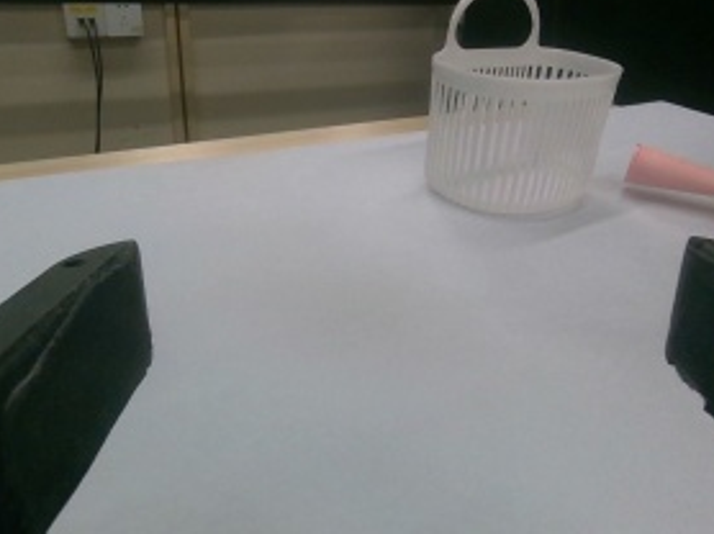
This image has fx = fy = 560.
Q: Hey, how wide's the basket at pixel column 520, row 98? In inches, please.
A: around 4.6 inches
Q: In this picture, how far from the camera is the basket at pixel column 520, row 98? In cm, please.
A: around 33.4 centimeters
